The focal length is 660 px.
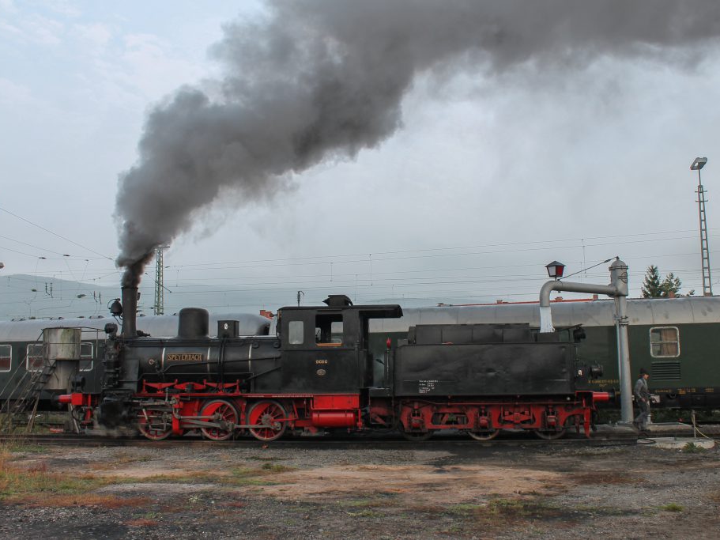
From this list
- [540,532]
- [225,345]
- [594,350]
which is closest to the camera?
[540,532]

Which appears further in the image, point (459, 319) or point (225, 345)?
point (459, 319)

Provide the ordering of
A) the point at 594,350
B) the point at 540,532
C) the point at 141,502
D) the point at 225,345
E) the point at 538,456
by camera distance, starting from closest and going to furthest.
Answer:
the point at 540,532, the point at 141,502, the point at 538,456, the point at 225,345, the point at 594,350

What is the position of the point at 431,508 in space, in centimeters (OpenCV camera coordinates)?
(81, 269, 742)

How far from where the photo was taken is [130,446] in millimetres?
12913

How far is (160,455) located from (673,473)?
8.43 meters

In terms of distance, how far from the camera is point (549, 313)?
1348 cm

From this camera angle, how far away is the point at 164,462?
1102 centimetres

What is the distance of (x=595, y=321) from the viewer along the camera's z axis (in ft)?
53.8

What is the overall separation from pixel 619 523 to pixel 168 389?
29.9 ft

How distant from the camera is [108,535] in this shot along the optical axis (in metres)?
6.60

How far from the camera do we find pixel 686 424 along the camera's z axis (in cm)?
1378

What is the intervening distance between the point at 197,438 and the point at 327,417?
9.96ft

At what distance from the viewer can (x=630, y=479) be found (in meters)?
8.96

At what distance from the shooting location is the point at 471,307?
57.2 feet

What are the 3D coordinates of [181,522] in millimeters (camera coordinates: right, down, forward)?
(-1894, 2677, 7028)

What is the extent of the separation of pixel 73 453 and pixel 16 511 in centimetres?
480

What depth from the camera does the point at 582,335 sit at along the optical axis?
1244 cm

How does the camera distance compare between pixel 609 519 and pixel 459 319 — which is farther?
pixel 459 319

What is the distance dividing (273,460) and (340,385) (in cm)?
205

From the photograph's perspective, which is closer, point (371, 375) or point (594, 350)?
point (371, 375)

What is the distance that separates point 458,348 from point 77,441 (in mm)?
7931

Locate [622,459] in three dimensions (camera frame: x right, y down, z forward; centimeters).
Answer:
(425, 308, 1060)
